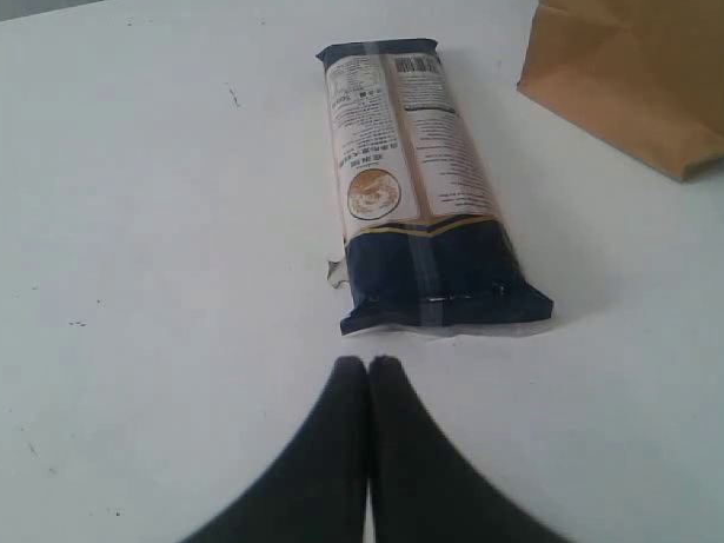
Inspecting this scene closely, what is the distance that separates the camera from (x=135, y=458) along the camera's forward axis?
25.4 centimetres

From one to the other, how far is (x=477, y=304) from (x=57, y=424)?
7.85 inches

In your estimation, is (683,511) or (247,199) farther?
(247,199)

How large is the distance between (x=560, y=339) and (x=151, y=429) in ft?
0.634

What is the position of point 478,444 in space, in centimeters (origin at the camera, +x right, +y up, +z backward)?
(4.9, -7.2, -24.8)

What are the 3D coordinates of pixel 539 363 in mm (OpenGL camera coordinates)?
(82, -42, -273)

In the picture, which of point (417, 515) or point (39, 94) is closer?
point (417, 515)

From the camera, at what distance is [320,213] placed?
13.94 inches

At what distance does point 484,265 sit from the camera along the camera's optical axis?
28.1 cm

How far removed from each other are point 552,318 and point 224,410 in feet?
0.536

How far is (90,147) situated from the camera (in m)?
0.418

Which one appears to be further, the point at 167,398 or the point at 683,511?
the point at 167,398

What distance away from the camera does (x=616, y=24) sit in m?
0.348

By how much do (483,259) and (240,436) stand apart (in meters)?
0.138

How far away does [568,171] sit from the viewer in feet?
1.210

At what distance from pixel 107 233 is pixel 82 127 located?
0.133 meters

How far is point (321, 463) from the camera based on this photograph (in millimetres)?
79

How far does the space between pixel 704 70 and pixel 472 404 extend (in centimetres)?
22.5

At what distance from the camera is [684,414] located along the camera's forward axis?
9.90 inches

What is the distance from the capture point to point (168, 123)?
435 mm

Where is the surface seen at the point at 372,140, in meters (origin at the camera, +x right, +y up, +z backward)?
(0.007, 0.081, -0.355)

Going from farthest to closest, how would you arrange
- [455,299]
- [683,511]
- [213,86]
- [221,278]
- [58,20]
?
[58,20]
[213,86]
[221,278]
[455,299]
[683,511]

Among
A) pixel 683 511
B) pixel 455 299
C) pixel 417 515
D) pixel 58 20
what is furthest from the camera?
pixel 58 20
